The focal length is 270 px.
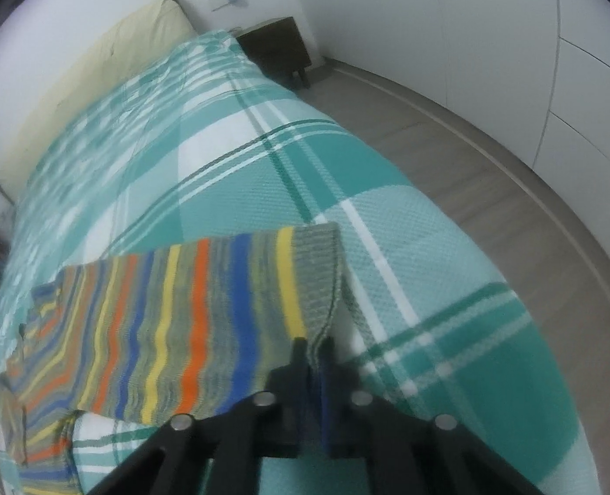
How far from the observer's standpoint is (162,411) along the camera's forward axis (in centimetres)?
10.9

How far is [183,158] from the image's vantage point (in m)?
0.221

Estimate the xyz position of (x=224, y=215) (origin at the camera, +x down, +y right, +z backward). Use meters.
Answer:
(-0.020, -0.049, -0.159)

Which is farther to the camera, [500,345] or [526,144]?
[526,144]

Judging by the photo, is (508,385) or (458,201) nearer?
(508,385)

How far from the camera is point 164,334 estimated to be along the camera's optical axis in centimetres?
13.2

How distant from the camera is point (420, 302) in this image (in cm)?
10.3

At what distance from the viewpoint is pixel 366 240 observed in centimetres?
12.3

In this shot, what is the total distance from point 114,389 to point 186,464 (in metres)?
0.130

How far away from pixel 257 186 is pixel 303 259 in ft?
0.208

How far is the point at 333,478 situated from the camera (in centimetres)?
7.4

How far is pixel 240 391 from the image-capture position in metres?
0.104

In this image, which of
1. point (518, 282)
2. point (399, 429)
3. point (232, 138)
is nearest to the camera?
point (399, 429)

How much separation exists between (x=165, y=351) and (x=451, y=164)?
2.823 ft

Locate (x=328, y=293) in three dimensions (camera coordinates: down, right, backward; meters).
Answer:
(0.019, 0.010, -0.113)

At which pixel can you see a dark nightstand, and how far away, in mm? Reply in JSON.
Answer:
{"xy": [276, 47], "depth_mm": 1083}

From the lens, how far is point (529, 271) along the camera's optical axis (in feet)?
1.578

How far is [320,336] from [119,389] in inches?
5.48
